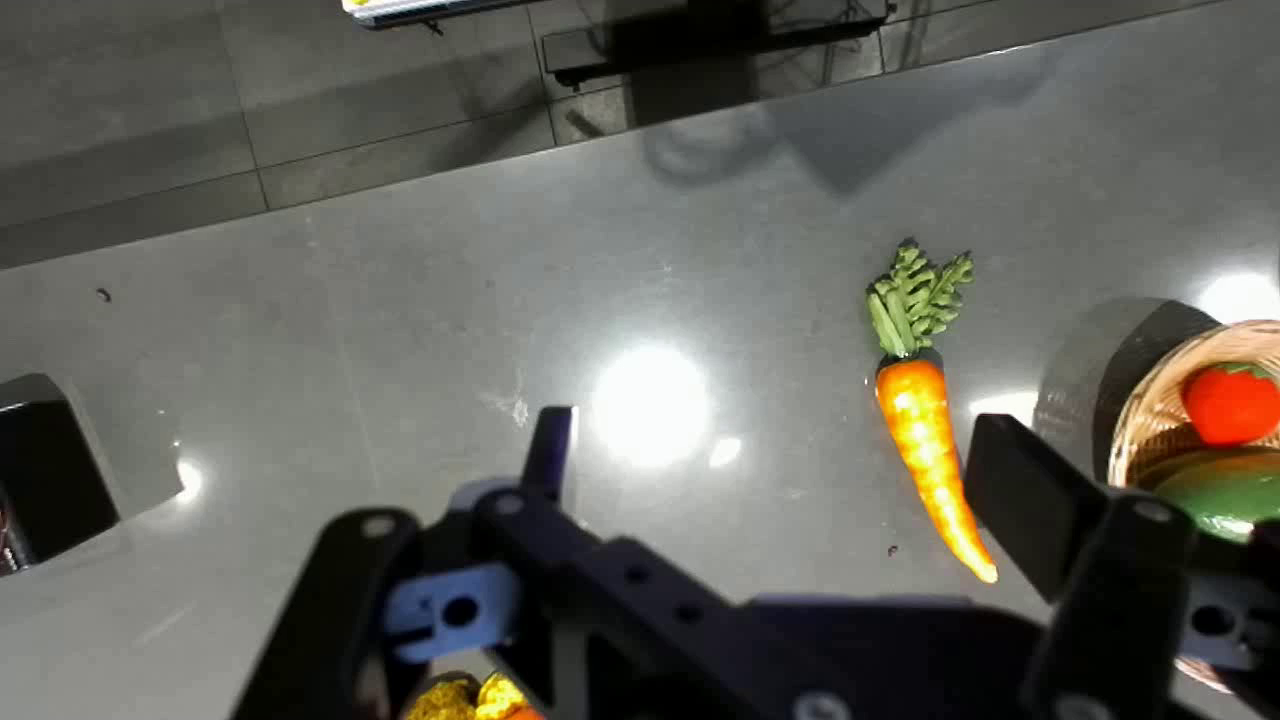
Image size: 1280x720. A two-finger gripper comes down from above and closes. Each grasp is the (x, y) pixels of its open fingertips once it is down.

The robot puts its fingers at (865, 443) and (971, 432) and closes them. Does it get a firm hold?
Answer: Yes

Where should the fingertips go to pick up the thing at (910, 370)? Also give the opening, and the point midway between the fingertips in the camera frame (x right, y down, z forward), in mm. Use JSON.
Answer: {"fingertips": [[860, 409], [960, 403]], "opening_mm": 61, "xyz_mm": [171, 29, 469]}

